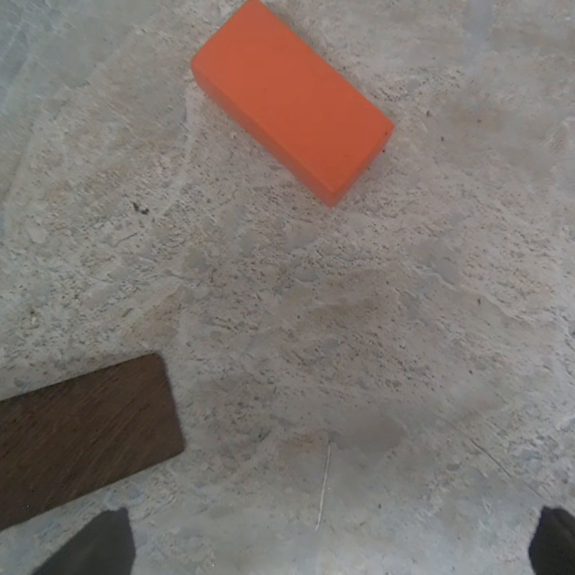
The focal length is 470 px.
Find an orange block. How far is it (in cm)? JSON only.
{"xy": [291, 100], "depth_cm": 14.5}
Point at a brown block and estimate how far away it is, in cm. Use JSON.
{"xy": [35, 455], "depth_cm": 12.6}
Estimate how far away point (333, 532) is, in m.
0.143
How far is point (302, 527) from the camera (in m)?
0.142
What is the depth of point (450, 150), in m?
0.163
